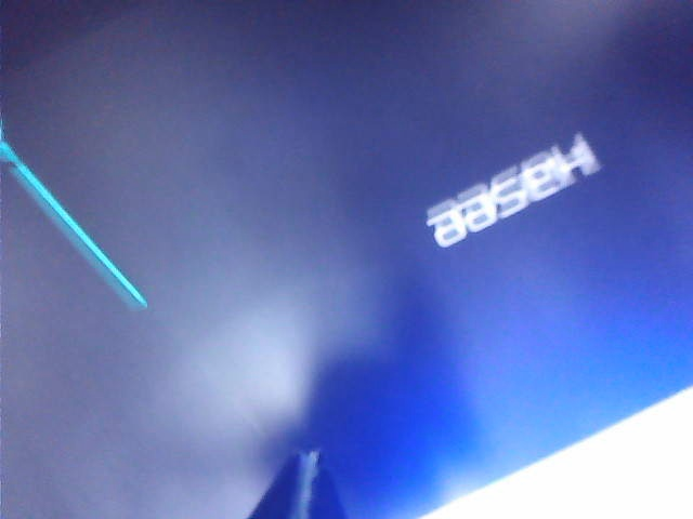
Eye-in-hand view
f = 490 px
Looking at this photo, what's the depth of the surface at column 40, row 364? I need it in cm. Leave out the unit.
14.9
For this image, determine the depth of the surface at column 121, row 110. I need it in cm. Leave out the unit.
15.0
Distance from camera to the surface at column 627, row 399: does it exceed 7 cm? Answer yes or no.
yes
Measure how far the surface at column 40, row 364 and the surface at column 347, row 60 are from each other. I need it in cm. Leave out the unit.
13.0
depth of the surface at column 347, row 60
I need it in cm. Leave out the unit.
14.6
